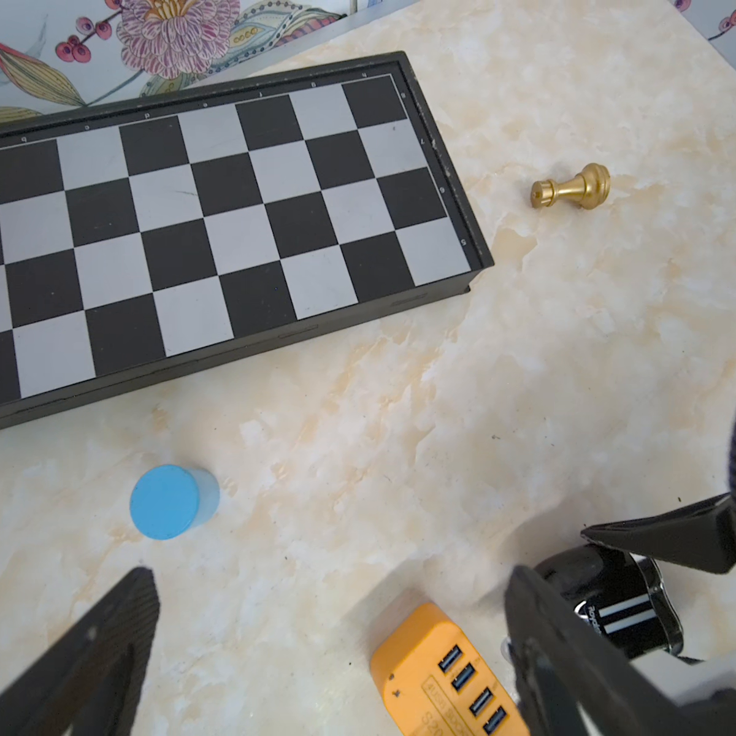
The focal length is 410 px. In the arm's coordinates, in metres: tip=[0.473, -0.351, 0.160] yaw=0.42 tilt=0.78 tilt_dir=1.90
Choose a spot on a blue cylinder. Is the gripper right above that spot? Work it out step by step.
Blue cylinder: at (171, 502)
Spot straight below the gripper: (310, 538)
Offset right in the image ≈ -0.063 m
Offset up in the image ≈ 0.018 m
Image right, in the arm's axes = (cos(yaw), sin(yaw)) = (cos(0.42), sin(0.42)) = (0.913, 0.408)
Image up, in the arm's axes = (-sin(yaw), cos(yaw)) = (-0.408, 0.913)
Move = offset right · image right + offset up · image up = -0.063 · (0.913, 0.408) + 0.018 · (-0.408, 0.913) = (-0.065, -0.009) m
Target = tip + move = (0.473, -0.351) + (-0.065, -0.009) = (0.408, -0.360) m
Length of the move = √((-0.065)² + (-0.009)²) = 0.066 m
Lined up (within 0.02 m)? 0.066 ≥ 0.02, so no
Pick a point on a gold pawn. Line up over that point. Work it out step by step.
Gold pawn: at (572, 186)
Spot straight below the gripper: (310, 538)
Offset right in the image ≈ 0.184 m
Offset up in the image ≈ 0.219 m
Image right, in the arm's axes = (cos(yaw), sin(yaw)) = (cos(0.42), sin(0.42)) = (0.913, 0.408)
Image up, in the arm's axes = (-sin(yaw), cos(yaw)) = (-0.408, 0.913)
Move = offset right · image right + offset up · image up = 0.184 · (0.913, 0.408) + 0.219 · (-0.408, 0.913) = (0.079, 0.275) m
Target = tip + move = (0.473, -0.351) + (0.079, 0.275) = (0.552, -0.076) m
Length of the move = √(0.079² + 0.275²) = 0.286 m
Lined up before the move (within 0.02 m)? 0.286 ≥ 0.02, so no
